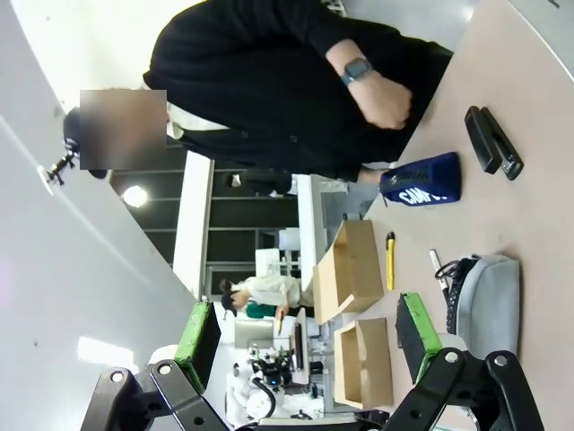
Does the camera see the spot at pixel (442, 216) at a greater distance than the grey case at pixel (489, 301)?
Yep
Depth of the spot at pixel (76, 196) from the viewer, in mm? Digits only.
2219
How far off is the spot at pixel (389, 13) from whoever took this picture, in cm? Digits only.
243.2
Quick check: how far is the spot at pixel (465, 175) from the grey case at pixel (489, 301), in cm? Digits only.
22.5
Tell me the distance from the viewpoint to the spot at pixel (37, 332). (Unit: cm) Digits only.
153.5
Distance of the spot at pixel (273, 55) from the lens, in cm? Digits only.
65.5
